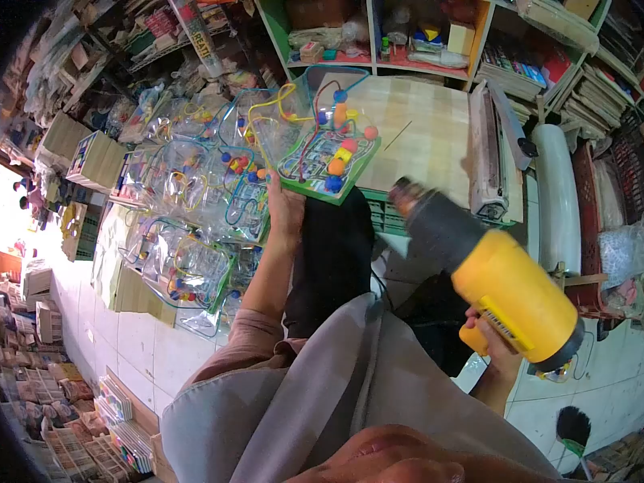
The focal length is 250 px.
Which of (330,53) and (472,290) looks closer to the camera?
(472,290)

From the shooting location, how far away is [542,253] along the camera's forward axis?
466mm

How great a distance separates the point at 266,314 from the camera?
420 millimetres

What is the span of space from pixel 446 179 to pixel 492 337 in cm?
43.2

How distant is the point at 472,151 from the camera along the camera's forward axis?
51.0 centimetres

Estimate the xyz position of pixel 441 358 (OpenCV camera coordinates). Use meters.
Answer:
(0.239, 0.240, 0.421)

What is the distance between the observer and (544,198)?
0.486 meters

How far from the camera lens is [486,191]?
43.0 cm

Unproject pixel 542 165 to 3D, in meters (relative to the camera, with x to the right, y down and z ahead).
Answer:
(0.656, -0.234, 0.496)

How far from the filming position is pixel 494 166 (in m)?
0.424

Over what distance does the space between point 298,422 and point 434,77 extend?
0.872m

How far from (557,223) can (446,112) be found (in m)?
0.445

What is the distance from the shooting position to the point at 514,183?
45.3 centimetres

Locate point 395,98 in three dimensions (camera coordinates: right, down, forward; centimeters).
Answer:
(20.1, -41.3, 60.4)

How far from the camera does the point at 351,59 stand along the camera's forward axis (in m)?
0.612

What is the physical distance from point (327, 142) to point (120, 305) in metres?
1.162

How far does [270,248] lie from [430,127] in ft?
1.639

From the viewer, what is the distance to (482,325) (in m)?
0.197

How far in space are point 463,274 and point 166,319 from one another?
1.220 meters
